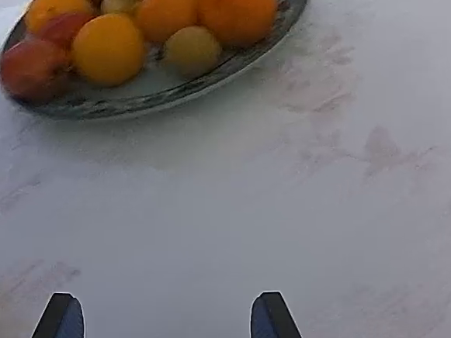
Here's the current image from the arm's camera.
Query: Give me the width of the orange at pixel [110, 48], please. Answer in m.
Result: 0.034 meters
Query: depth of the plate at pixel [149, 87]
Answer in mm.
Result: 222 millimeters
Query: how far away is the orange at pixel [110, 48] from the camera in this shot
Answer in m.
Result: 0.211 meters
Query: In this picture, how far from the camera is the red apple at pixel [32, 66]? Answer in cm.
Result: 20.8 centimeters
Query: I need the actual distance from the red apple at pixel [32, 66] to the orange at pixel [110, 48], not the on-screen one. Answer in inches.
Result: 1.4 inches
